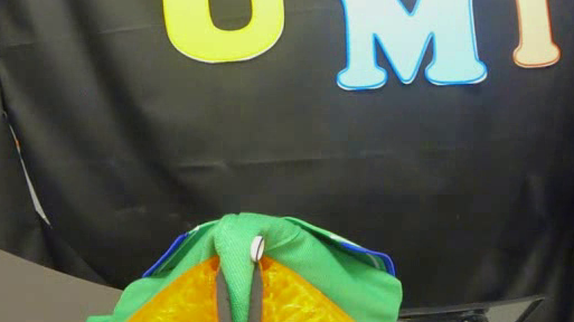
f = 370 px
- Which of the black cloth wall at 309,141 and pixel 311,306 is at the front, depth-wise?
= pixel 311,306
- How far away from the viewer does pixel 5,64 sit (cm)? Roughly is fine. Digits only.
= 73
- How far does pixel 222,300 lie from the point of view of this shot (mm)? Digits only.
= 111
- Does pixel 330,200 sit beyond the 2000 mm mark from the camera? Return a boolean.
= false
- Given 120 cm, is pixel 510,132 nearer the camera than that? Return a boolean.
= true
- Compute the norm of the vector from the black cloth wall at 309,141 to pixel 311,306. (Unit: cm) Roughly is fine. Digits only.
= 76
